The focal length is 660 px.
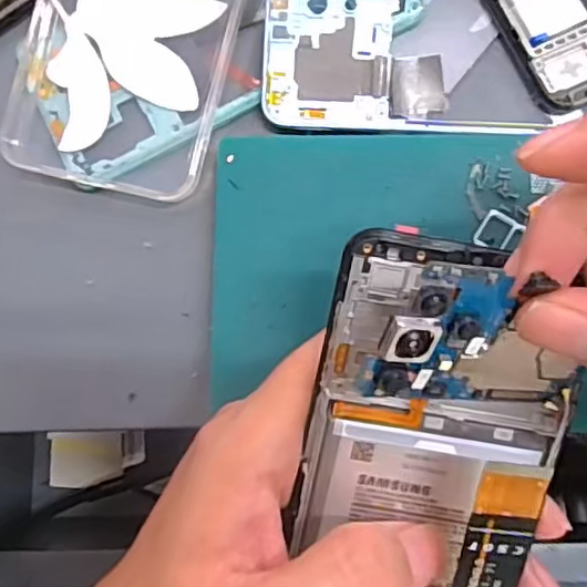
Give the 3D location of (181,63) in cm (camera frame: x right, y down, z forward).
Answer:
(-4.6, -9.4, 25.9)

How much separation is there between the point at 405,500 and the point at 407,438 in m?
0.020

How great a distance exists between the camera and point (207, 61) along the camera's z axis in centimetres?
26.1

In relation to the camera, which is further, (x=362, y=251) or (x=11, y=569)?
(x=11, y=569)

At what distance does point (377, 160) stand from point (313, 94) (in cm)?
4.1

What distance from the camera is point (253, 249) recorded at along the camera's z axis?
0.801 ft

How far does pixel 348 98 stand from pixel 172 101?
72 mm

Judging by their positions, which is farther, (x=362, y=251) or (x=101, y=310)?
(x=101, y=310)

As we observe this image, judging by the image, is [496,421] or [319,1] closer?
[496,421]

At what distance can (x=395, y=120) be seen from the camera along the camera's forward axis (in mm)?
259

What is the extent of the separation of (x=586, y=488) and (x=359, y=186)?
219 millimetres

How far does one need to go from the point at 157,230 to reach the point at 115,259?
0.067 feet

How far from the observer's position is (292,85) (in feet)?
0.848

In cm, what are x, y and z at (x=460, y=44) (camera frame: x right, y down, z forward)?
(6.9, -10.3, 26.3)

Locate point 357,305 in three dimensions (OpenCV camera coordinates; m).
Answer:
(0.018, 0.003, 0.183)

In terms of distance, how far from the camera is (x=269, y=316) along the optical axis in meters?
0.240

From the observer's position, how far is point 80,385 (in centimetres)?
26.0

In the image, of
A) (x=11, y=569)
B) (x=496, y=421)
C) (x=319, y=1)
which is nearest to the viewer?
(x=496, y=421)

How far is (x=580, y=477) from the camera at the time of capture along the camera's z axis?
35.8cm

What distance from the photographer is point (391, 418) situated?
0.193 m

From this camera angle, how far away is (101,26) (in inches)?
10.15

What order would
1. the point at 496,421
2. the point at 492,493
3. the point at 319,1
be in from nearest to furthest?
the point at 492,493, the point at 496,421, the point at 319,1
